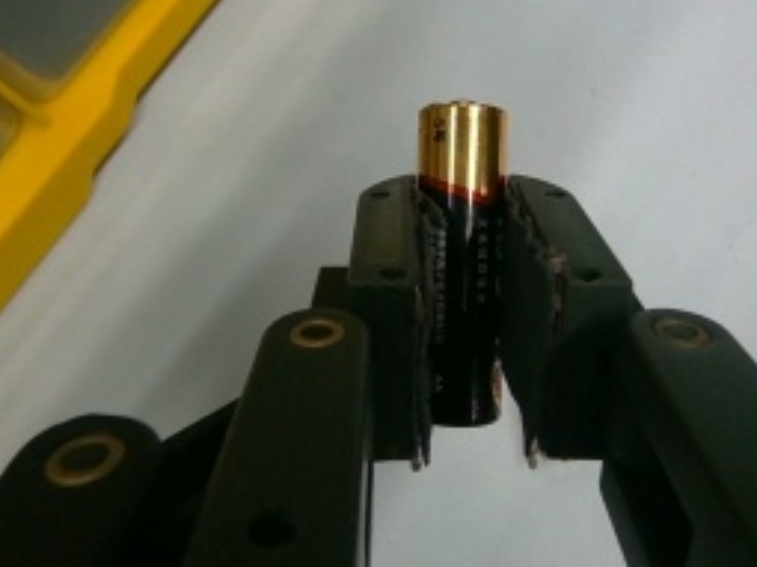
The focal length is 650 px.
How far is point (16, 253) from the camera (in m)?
0.180
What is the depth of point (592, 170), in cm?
19.8
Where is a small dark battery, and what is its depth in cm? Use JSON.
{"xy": [458, 126], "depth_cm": 8.9}
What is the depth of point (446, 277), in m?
0.090
